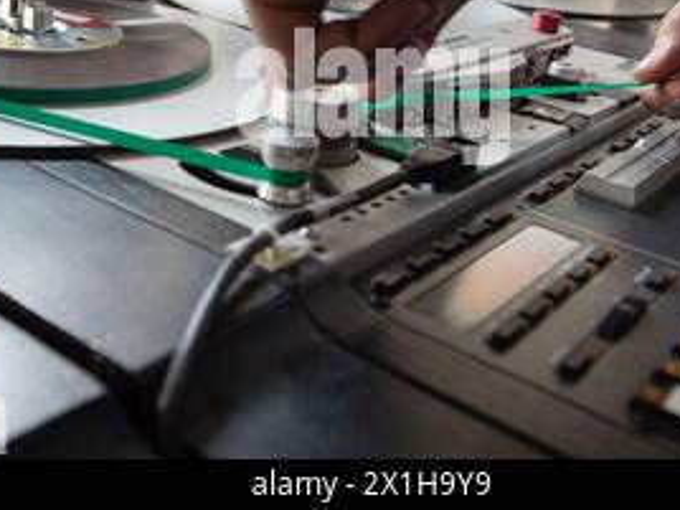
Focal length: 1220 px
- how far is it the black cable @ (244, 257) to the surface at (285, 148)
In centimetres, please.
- About 7.7 centimetres
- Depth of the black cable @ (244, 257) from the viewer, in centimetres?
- About 47.1 centimetres
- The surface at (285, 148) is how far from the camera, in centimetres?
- About 53.5 centimetres
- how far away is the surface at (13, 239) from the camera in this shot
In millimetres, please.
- About 506 millimetres
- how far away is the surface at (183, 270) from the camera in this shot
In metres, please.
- About 0.496 metres
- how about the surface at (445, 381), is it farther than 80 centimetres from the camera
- No
